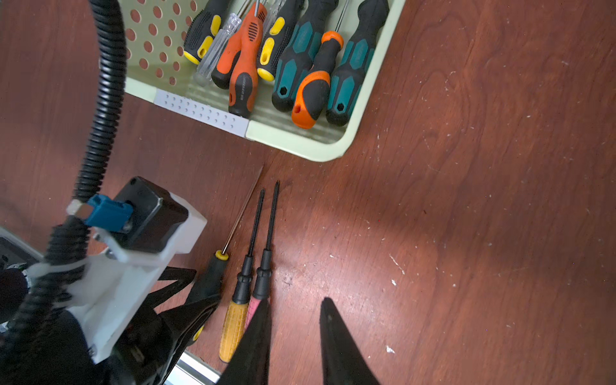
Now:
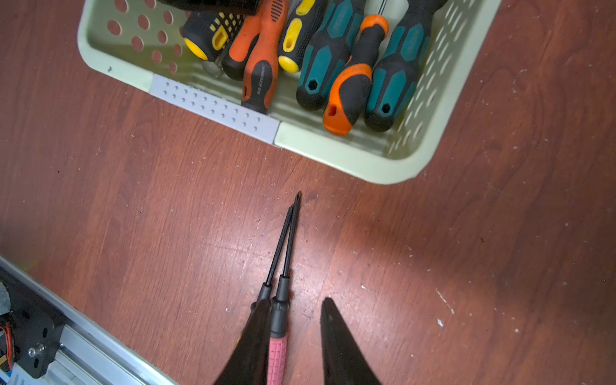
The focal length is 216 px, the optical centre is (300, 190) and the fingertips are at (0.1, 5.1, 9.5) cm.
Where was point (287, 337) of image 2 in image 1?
[271, 301]
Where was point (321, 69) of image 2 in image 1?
[289, 78]
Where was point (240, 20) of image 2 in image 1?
[225, 40]
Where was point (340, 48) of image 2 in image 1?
[303, 60]
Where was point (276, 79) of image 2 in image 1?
[255, 87]
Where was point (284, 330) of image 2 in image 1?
[268, 294]
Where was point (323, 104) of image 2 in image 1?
[292, 106]
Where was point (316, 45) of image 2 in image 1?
[284, 59]
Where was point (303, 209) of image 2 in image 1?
[281, 194]
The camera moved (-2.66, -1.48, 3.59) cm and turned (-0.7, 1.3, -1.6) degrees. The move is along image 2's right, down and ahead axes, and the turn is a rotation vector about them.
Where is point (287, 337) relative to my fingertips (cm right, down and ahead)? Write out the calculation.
Match in image 1: (271, 301)
Lens distortion: small
Corrected for the turn = (271, 301) rotated by (0.7, -1.3, 1.6) degrees = (263, 297)
Parallax in y = 297 − 337 = -40 px
Pixels from centre = 297 − 190 = 107 px
Depth = (focal length × move down − pixels from centre × move ahead) ÷ parallax = (216 × (-1.48) − 107 × 3.59) ÷ (-40) = (-319.68 − 384.13) ÷ (-40) = -703.81 ÷ (-40) = 17.6 cm
Right of the camera ≈ -1.1 cm
Down from the camera ≈ 11.1 cm
From the fingertips = (right, down, depth) − fingertips = (-1.1, 11.1, 17.6) − (0.1, 5.1, 9.5) = (-1.2, 6.0, 8.1) cm
Would closing now pinch that exact spot? no
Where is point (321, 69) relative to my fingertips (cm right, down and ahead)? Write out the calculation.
Match in image 1: (289, 78)
Lens distortion: small
Corrected for the turn = (289, 78) rotated by (0.7, -1.3, 1.6) degrees = (287, 74)
Parallax in x = 287 − 321 = -34 px
Pixels from centre = 287 − 300 = -13 px
Depth = (focal length × move right − pixels from centre × move ahead) ÷ parallax = (216 × (-2.66) − (-13) × 3.59) ÷ (-34) = (-574.56 − (-46.67)) ÷ (-34) = -527.89 ÷ (-34) = 15.5 cm
Right of the camera ≈ 1.5 cm
Down from the camera ≈ -8.1 cm
From the fingertips = (right, down, depth) − fingertips = (1.5, -8.1, 15.5) − (0.1, 5.1, 9.5) = (1.4, -13.2, 6.0) cm
Would closing now pinch that exact spot? no
